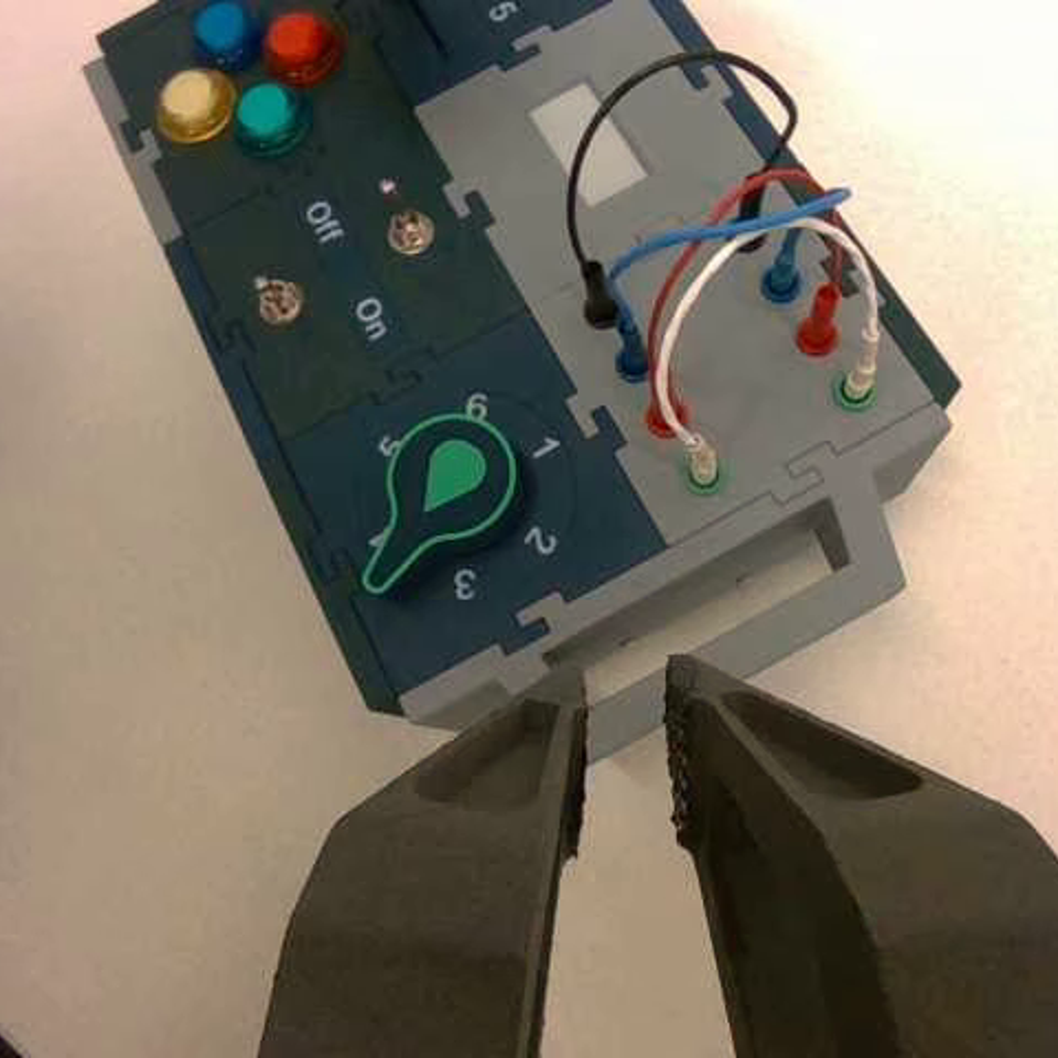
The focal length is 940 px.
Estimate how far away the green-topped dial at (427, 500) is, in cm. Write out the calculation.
Physical span ≈ 3.7 cm
Edges: (397, 446), (451, 542)
Span in the image = √((451 − 397)² + (542 − 446)²) = 110 px
Depth = focal length × physical span / span in the image = 940 × 3.7 / 110 = 31.6 cm
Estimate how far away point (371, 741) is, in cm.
38.6
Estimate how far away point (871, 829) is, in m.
0.081
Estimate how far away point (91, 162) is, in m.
0.483
